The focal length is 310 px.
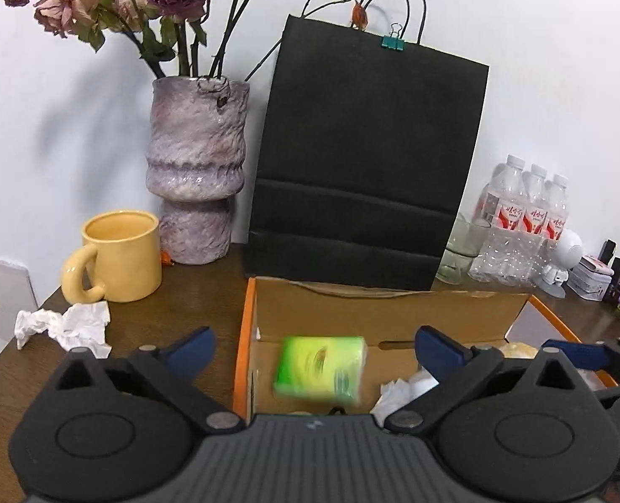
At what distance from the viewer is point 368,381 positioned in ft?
0.878

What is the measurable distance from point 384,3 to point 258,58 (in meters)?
0.210

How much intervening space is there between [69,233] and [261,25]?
0.524 m

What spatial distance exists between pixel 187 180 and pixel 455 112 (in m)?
0.330

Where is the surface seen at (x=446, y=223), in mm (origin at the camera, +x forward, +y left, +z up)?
(378, -175, 36)

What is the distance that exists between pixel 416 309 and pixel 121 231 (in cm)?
35.8

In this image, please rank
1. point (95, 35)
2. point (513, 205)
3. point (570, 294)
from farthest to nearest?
point (570, 294) > point (513, 205) > point (95, 35)

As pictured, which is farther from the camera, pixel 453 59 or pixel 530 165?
pixel 530 165

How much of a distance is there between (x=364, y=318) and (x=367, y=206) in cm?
14.3

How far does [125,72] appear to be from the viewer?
1.268 ft

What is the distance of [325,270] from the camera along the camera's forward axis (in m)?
0.403

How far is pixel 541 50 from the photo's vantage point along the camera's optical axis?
360 millimetres

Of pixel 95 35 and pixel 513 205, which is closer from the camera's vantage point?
pixel 95 35

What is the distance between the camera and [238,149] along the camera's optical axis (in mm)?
373

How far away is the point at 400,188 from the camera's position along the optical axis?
0.364m

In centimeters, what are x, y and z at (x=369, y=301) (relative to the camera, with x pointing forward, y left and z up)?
(28.8, -5.5, -4.7)

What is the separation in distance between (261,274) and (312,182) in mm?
134

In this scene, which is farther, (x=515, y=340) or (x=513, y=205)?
(x=513, y=205)

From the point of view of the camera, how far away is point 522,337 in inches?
12.41

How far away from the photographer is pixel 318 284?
0.915 feet

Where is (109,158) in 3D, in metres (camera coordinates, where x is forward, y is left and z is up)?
(0.444, 0.345, 0.159)

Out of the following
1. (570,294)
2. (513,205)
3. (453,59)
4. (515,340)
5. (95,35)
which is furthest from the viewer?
(570,294)

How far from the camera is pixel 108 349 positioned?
234mm
